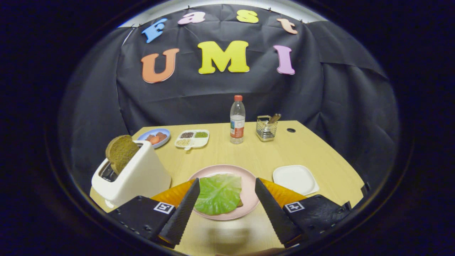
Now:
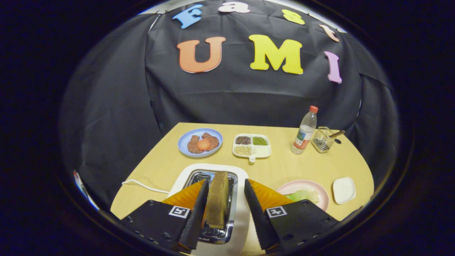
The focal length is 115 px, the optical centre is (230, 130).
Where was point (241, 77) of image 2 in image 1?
[192, 82]
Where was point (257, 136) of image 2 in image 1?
[201, 131]
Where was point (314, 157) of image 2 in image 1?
[255, 146]
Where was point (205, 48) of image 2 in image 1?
[162, 60]
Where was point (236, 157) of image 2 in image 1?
[177, 148]
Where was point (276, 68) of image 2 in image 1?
[221, 70]
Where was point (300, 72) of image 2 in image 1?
[246, 69]
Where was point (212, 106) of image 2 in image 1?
[169, 110]
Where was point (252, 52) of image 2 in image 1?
[200, 58]
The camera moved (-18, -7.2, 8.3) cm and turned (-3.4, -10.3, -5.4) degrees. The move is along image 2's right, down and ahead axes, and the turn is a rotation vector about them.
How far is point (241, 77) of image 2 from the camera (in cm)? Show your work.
Same point in image 1: (192, 82)
Lens distortion: too large to triangulate
Depth ~ 62.5 cm
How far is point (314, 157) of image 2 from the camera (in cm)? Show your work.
Same point in image 1: (255, 146)
Lens distortion: too large to triangulate
Depth ~ 39.6 cm
